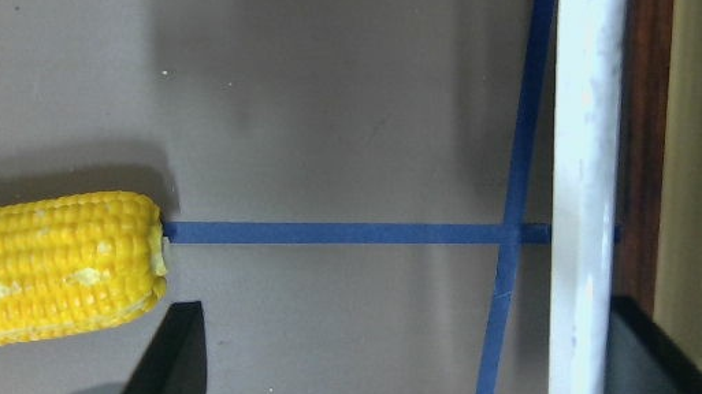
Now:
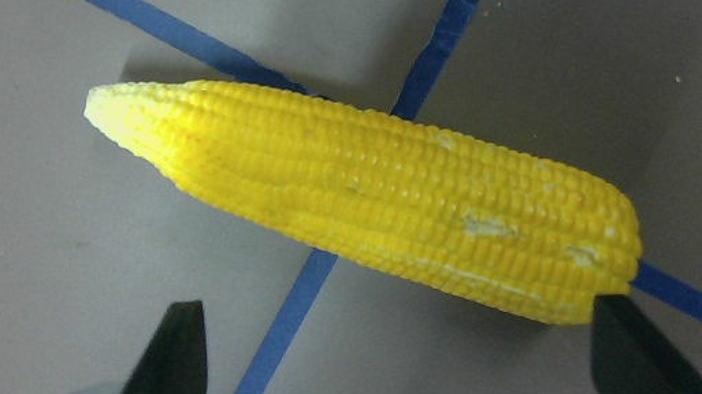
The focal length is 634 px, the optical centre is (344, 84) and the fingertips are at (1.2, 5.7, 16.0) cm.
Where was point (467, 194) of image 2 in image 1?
out of view
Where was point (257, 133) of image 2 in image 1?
out of view
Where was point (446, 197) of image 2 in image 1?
out of view
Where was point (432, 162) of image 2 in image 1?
out of view
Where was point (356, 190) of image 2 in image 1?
out of view
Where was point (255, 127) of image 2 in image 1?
out of view
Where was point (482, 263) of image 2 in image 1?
[8, 320]
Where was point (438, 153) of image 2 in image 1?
out of view
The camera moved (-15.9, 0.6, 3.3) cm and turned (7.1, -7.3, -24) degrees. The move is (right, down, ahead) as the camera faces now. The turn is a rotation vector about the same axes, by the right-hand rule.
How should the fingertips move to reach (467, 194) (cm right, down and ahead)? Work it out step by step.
Match in image 1: out of view, so can't triangulate
Depth by eye ≈ 19.2 cm
Right of the camera = (x - centre x) × depth / focal length = (467 - 344) × 19.2 / 634 = 3.7 cm
Down from the camera = (y - centre y) × depth / focal length = (194 - 84) × 19.2 / 634 = 3.3 cm
Offset = (right, down, depth) - fingertips = (3.7, 3.3, 19.2) - (1.2, 5.7, 16.0) = (2.5, -2.4, 3.2) cm
Is that point where the fingertips would close? no
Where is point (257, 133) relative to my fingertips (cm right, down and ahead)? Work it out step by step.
Match in image 1: out of view, so can't triangulate
Depth by eye ≈ 19.5 cm
Right of the camera = (x - centre x) × depth / focal length = (257 - 344) × 19.5 / 634 = -2.7 cm
Down from the camera = (y - centre y) × depth / focal length = (133 - 84) × 19.5 / 634 = 1.5 cm
Offset = (right, down, depth) - fingertips = (-2.7, 1.5, 19.5) - (1.2, 5.7, 16.0) = (-3.9, -4.2, 3.5) cm
Is that point where the fingertips would close? no
